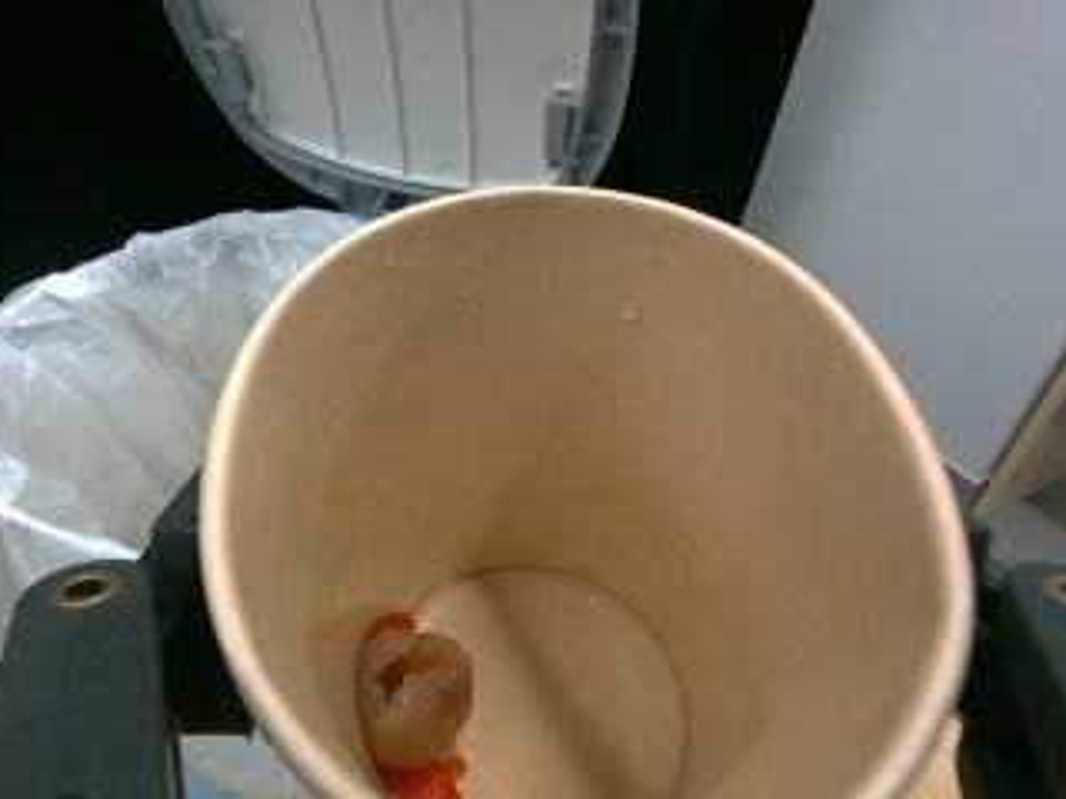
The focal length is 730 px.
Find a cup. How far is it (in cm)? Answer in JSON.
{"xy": [697, 434], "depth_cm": 11.4}
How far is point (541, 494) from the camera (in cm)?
15.9
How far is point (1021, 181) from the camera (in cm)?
119.9
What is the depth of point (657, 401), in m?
0.119
